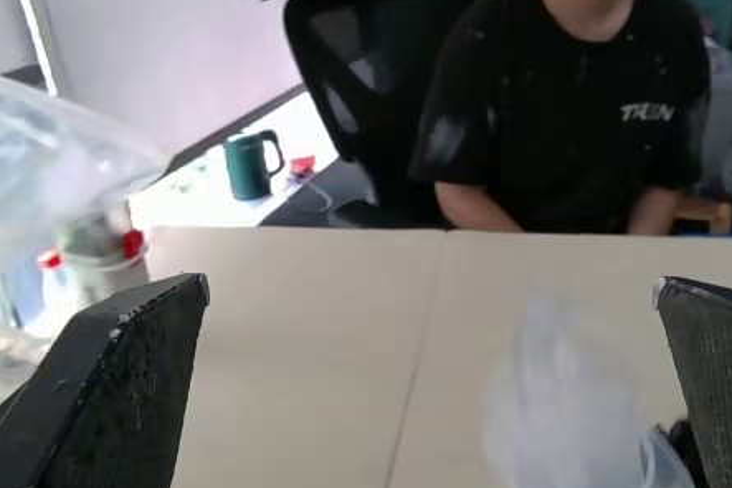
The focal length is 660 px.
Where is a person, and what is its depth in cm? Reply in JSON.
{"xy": [584, 65], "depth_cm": 91.3}
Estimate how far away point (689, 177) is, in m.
0.991
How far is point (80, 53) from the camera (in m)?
1.021
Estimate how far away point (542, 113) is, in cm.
93.7
